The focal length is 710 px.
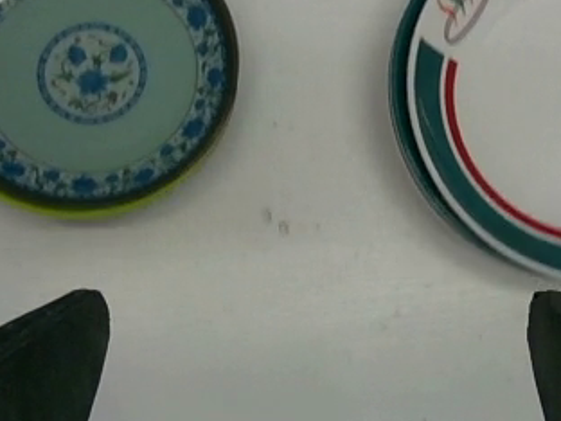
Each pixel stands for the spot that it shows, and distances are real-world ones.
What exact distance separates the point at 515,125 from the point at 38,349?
1.065ft

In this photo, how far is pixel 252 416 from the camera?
0.360 meters

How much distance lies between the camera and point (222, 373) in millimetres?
364

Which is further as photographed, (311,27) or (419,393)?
(311,27)

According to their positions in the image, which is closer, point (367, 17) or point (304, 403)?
point (304, 403)

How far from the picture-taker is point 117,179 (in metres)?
0.352

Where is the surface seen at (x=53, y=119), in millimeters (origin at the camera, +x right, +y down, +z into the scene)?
(-112, -45, 361)

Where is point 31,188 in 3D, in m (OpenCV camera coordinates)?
(-0.118, -0.011, 0.348)

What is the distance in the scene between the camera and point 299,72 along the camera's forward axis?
0.392m

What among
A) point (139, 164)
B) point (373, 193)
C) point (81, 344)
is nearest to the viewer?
point (81, 344)

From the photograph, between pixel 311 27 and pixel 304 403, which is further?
pixel 311 27

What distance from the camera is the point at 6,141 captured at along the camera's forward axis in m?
0.357

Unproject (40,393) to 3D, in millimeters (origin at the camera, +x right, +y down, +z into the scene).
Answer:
(-41, 31, 122)

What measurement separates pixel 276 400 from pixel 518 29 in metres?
0.245

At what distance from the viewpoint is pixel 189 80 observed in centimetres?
36.4

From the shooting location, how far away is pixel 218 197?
37.9cm

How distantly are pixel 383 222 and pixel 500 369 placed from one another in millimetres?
102

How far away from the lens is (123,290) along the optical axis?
1.210 ft

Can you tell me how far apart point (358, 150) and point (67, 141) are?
150 mm

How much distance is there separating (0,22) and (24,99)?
42mm

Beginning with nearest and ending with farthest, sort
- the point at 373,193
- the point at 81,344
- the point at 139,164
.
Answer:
the point at 81,344, the point at 139,164, the point at 373,193

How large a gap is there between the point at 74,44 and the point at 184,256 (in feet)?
0.398

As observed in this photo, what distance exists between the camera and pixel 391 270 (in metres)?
0.375
